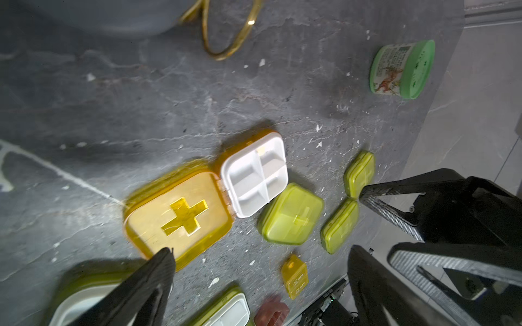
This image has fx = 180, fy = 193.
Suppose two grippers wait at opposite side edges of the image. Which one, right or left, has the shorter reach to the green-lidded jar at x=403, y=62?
right
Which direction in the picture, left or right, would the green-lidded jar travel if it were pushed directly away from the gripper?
right
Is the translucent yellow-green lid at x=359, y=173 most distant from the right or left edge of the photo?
left
